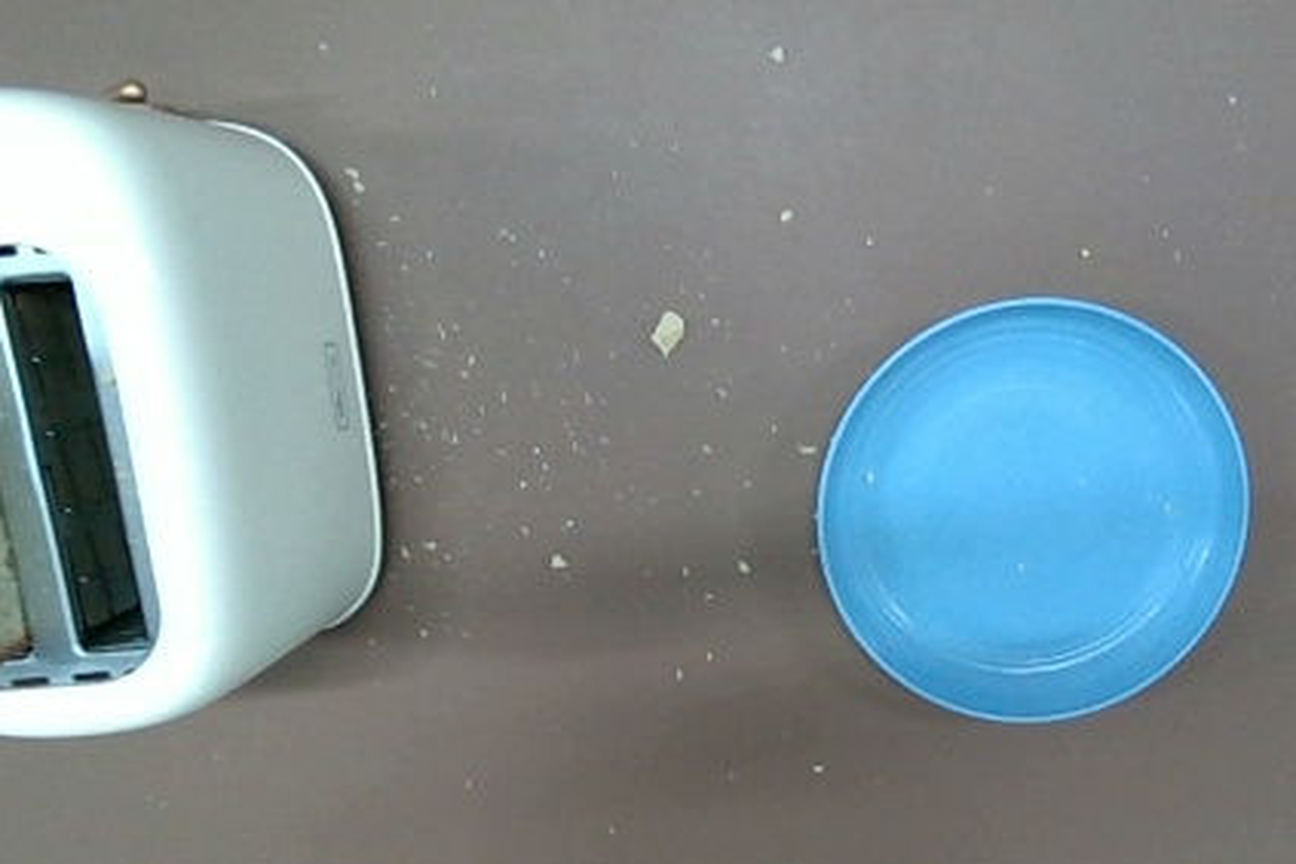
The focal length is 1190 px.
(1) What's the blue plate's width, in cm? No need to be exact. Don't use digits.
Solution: Twenty centimetres
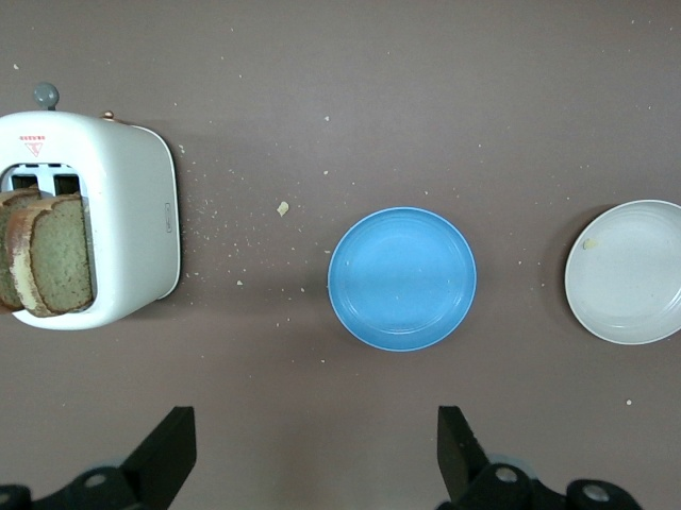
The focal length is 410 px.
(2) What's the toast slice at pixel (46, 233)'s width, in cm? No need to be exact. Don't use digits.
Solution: Seven centimetres
